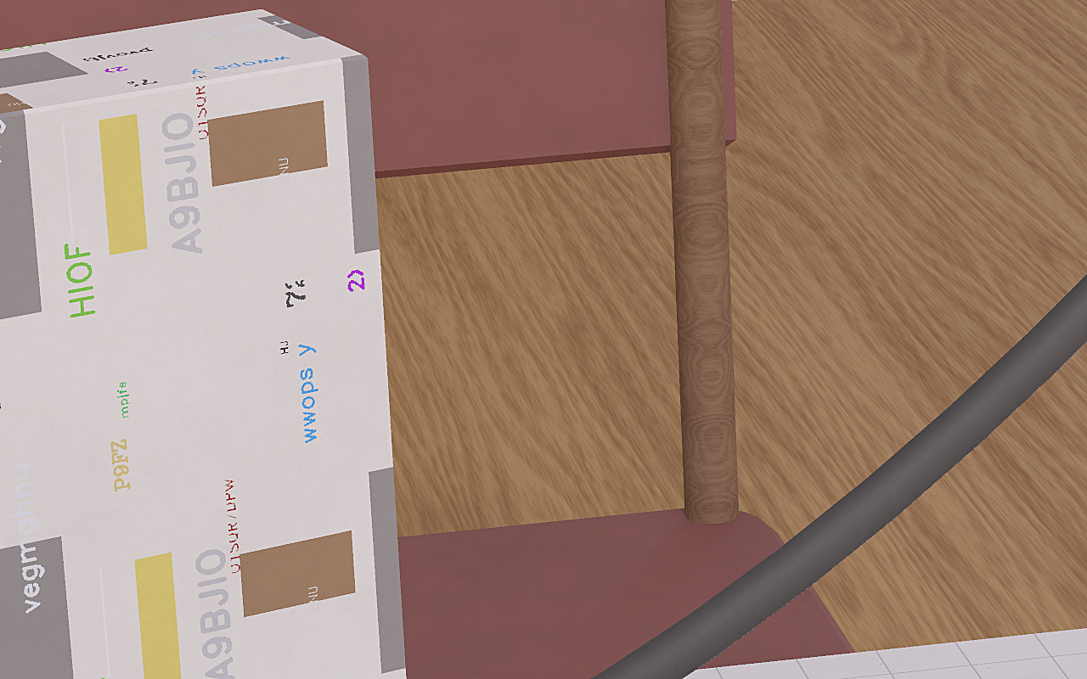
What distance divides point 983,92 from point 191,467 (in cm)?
404.7

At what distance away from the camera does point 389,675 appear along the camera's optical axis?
946 millimetres

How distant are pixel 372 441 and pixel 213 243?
2.37 inches

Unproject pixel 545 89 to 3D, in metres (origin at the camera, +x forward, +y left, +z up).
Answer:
(2.155, -0.001, 0.125)

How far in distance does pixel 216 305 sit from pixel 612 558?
128.6cm

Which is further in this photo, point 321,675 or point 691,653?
point 321,675

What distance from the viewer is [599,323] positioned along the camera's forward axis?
4126mm

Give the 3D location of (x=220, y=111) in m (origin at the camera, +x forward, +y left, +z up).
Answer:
(0.894, 0.067, 0.047)

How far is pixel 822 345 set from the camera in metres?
4.028

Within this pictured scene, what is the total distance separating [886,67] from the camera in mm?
5037

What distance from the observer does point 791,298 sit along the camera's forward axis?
4.175 metres

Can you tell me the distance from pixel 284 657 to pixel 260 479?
0.136 ft

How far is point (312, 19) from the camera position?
212.6 centimetres

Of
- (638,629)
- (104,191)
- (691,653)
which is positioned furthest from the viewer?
(638,629)

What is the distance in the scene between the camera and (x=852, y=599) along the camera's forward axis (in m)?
3.393

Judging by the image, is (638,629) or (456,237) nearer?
(638,629)

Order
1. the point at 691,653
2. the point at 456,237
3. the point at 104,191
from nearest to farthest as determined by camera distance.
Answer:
the point at 691,653, the point at 104,191, the point at 456,237

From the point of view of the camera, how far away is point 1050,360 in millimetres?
825

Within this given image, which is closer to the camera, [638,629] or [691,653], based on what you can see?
[691,653]

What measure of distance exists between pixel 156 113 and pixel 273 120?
1.03 inches

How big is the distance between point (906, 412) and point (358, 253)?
2935 mm

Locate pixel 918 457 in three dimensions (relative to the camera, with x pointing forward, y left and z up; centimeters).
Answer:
(81.5, -7.1, -2.2)

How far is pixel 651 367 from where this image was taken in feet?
13.086
